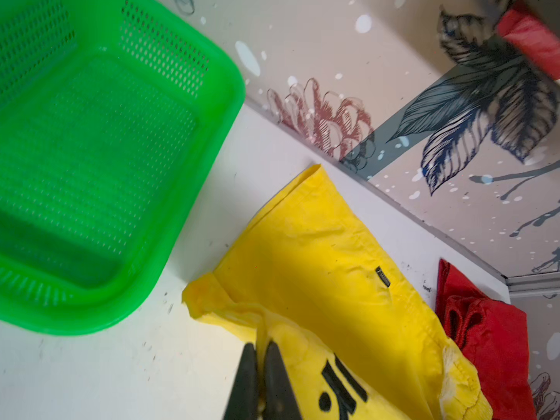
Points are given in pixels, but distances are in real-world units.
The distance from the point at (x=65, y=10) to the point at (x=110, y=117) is 4.9 in.
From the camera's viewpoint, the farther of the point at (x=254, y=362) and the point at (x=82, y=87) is the point at (x=82, y=87).
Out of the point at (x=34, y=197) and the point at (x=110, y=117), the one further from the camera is the point at (x=110, y=117).
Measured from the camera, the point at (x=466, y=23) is 14.9 in away.
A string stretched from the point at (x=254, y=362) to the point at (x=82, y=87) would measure 16.8 in.
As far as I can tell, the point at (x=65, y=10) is 11.9 in from the camera.
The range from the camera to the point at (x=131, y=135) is 14.0 in.
